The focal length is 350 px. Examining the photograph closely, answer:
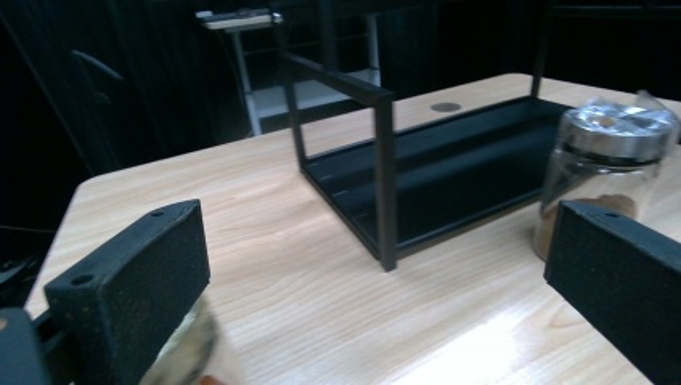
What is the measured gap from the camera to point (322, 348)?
0.159 m

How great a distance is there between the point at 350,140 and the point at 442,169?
0.126m

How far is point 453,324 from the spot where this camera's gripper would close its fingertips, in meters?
0.086

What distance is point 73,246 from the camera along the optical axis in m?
0.256

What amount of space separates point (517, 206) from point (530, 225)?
23mm

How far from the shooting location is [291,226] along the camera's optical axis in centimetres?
24.7

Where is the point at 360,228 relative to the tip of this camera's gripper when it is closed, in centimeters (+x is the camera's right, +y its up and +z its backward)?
(0.4, -1.5, -11.3)

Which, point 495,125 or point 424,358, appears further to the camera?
point 495,125

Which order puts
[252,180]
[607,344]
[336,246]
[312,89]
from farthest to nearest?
1. [312,89]
2. [252,180]
3. [336,246]
4. [607,344]

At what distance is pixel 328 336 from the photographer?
0.165 metres

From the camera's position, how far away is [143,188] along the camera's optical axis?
32.4 centimetres

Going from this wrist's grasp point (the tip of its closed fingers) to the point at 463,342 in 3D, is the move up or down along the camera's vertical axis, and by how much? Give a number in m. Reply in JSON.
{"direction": "down", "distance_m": 0.060}

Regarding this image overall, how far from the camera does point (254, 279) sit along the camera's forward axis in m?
0.203

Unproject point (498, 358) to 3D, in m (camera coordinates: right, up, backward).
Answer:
(0.067, -0.070, -0.147)

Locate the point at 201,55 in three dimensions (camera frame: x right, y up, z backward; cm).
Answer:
(-65.2, 65.0, -163.6)

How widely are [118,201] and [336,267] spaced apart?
22.6 cm

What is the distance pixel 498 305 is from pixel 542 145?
0.203 m

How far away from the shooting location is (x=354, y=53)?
1615 mm

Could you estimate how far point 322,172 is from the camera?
0.302 metres

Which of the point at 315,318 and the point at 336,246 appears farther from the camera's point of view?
the point at 336,246

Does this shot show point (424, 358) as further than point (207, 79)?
No

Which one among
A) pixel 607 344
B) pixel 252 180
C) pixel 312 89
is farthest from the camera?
pixel 312 89

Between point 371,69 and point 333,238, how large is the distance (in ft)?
5.060

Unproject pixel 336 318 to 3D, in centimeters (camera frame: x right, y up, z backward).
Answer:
(-0.2, -6.2, -17.4)

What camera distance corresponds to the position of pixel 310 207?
0.877ft

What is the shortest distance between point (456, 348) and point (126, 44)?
6.211 ft

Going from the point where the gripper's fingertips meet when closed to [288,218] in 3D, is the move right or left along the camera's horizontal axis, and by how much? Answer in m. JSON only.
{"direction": "left", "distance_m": 0.047}
